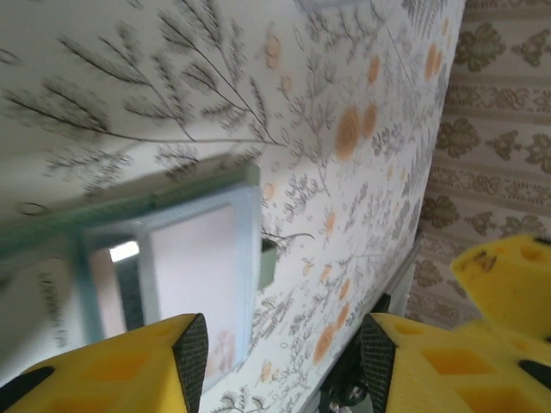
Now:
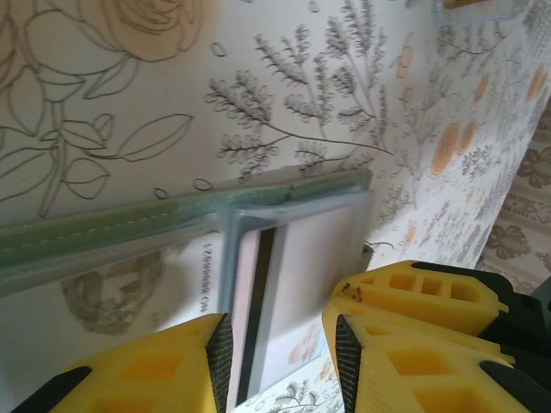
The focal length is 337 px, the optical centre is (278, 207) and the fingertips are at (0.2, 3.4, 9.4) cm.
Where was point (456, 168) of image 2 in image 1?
[366, 150]
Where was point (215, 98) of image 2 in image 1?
[20, 111]
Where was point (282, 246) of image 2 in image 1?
[152, 258]
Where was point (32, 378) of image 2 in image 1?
out of view
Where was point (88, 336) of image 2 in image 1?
out of view
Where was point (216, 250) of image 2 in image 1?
[60, 278]
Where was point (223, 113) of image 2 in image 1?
[38, 127]
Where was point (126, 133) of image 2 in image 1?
out of view
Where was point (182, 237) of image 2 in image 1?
[5, 271]
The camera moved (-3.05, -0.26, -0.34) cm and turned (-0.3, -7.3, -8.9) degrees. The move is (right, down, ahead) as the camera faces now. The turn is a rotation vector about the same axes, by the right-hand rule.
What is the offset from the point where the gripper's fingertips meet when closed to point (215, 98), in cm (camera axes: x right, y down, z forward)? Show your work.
Same point in image 1: (20, 111)
Lens distortion: small
Corrected for the turn = (20, 111) rotated by (0.3, 7.3, 8.9) degrees = (98, 84)
Parallax in x = 98 − 215 = -117 px
Pixels from centre = 98 − 278 = -180 px
Depth = (focal length × move right − pixels from centre × move ahead) / parallax = (337 × (-3.05) − (-180) × (-0.34)) / (-117) = (-1027.85 − 61.2) / (-117) = -1089.05 / (-117) = 9.3 cm
Right of the camera = (x − centre x) × depth / focal length = (215 − 278) × 9.3 / 337 = -1.7 cm
Down from the camera = (y − centre y) × depth / focal length = (98 − 207) × 9.3 / 337 = -3.0 cm
Offset = (right, down, depth) − fingertips = (-1.7, -3.0, 9.3) − (0.2, 3.4, 9.4) = (-1.9, -6.4, -0.1) cm
Between the fingers? no
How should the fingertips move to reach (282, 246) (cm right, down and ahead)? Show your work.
Same point in image 1: (152, 258)
Lens distortion: small
Corrected for the turn = (152, 258) rotated by (0.3, 7.3, 8.9) degrees = (193, 238)
Parallax in x = 193 − 282 = -89 px
Pixels from centre = 193 − 278 = -85 px
Depth = (focal length × move right − pixels from centre × move ahead) / parallax = (337 × (-3.05) − (-85) × (-0.34)) / (-89) = (-1027.85 − 28.9) / (-89) = -1056.75 / (-89) = 11.9 cm
Right of the camera = (x − centre x) × depth / focal length = (282 − 278) × 11.9 / 337 = 0.1 cm
Down from the camera = (y − centre y) × depth / focal length = (246 − 207) × 11.9 / 337 = 1.4 cm
Offset = (right, down, depth) − fingertips = (0.1, 1.4, 11.9) − (0.2, 3.4, 9.4) = (-0.1, -2.0, 2.5) cm
Between the fingers? no
